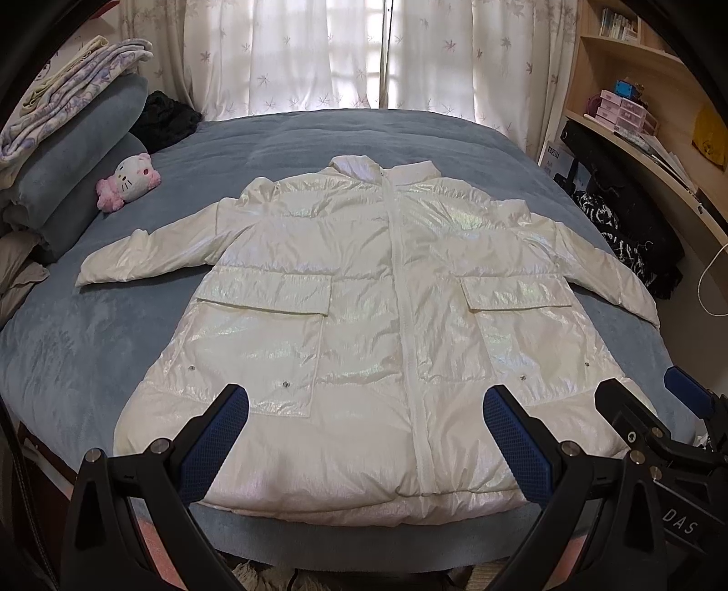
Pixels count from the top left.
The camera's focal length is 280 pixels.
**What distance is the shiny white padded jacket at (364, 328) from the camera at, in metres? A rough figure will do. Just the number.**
0.29

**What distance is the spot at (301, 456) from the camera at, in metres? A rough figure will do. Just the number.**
0.18

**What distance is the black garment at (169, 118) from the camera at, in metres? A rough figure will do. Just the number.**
0.81

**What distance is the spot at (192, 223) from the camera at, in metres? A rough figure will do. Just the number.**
0.41

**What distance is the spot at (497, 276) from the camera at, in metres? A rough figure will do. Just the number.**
0.33

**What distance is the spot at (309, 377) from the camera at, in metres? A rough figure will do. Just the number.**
0.25

